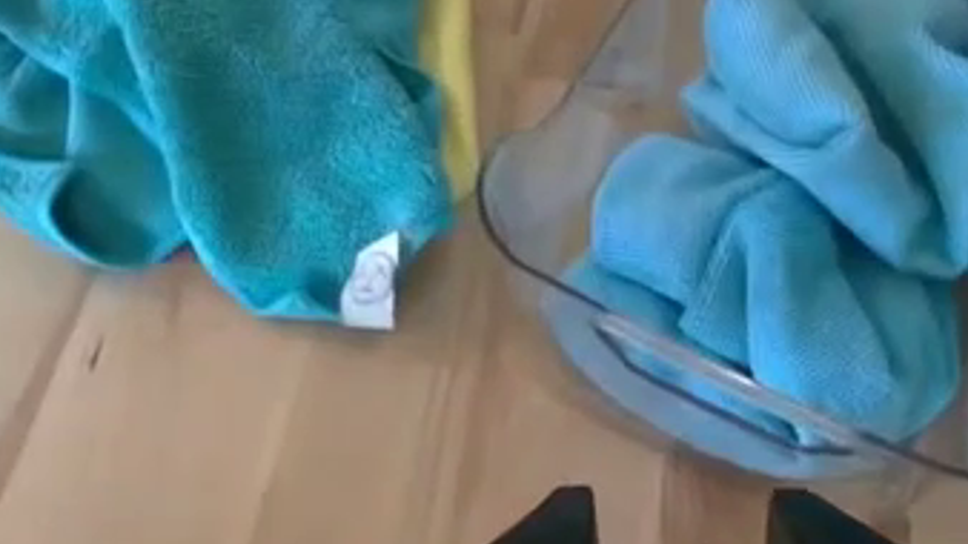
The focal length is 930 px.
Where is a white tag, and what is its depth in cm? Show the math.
Position in the image: (368, 293)
Edge pixels: (365, 328), (372, 243)
Size in pixels = √((372 − 365)² + (328 − 243)²) = 85 px
Real size ≈ 3.1 cm
Distance from the camera = focal length × real size / size in pixels = 930 × 3.1 / 85 = 33.9 cm
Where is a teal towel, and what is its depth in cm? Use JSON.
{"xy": [204, 107], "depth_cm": 33.0}
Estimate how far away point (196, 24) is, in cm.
33.2
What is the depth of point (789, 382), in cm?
28.0
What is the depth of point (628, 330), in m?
0.311
